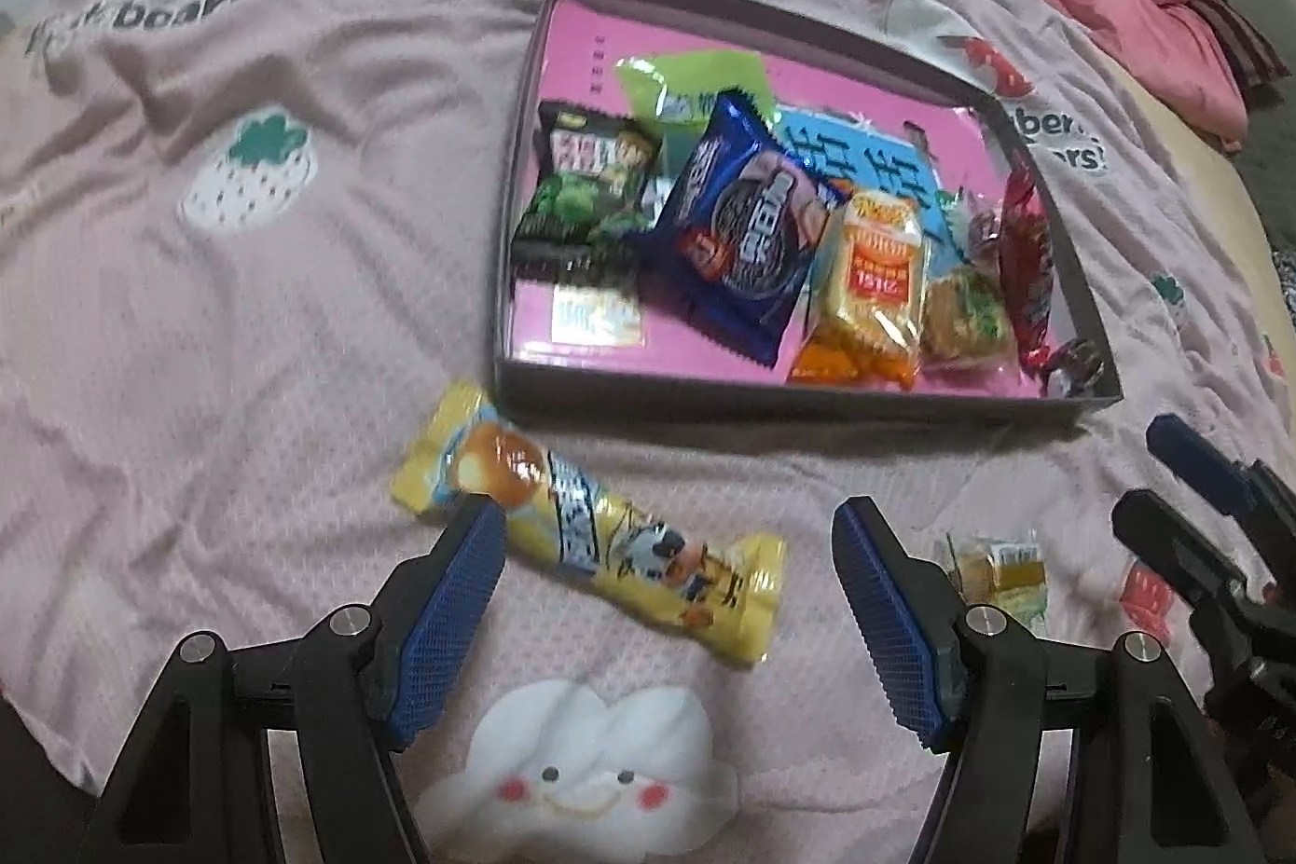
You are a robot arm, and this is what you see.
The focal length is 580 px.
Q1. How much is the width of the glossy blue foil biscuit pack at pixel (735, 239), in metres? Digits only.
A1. 0.055

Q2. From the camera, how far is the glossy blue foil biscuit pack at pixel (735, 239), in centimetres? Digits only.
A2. 19.2

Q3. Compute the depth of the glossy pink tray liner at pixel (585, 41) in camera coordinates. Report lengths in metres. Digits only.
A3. 0.254

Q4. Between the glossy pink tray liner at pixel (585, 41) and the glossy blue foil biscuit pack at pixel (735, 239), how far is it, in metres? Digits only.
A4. 0.147

